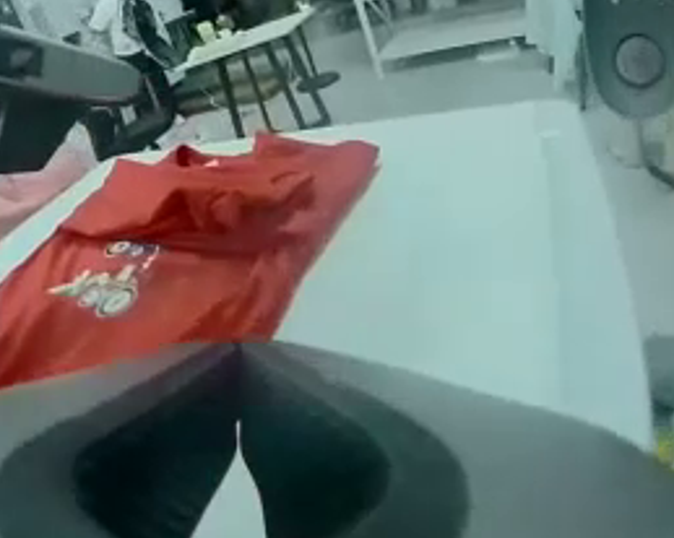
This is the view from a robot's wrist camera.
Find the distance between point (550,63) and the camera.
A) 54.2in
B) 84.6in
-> B) 84.6in
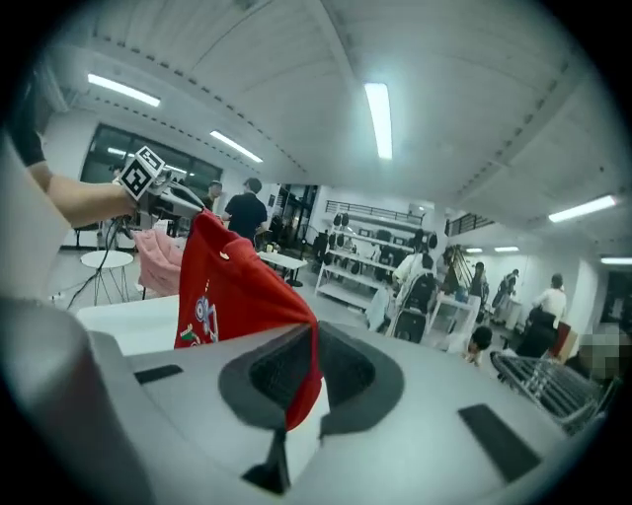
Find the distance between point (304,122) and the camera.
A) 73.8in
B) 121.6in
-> A) 73.8in
